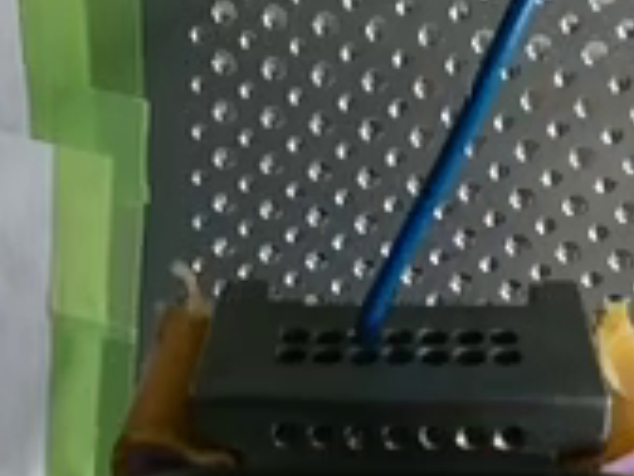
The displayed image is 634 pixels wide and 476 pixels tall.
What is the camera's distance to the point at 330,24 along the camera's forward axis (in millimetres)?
424

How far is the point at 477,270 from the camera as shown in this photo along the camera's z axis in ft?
1.469

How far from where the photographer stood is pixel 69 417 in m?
0.533

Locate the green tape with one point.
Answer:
[73,81]

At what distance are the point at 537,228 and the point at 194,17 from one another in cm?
15.5

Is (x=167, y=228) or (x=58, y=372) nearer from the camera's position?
(x=167, y=228)

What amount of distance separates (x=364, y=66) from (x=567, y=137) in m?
0.081

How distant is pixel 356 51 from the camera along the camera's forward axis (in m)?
0.425

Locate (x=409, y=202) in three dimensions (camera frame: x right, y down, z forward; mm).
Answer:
(36, -14, 442)

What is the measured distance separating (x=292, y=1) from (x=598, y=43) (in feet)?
0.372

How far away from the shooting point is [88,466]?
0.542 meters

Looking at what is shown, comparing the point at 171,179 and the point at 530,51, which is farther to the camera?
the point at 171,179

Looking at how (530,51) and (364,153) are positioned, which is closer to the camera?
(530,51)

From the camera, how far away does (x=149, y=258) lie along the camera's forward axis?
48.5 cm

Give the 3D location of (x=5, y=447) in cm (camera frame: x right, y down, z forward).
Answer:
(-14.7, 9.9, 55.5)

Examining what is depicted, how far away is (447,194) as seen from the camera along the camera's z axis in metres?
0.437

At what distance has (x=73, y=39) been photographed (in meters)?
0.451

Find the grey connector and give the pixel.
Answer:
(330, 387)

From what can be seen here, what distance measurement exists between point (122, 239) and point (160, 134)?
5.3cm
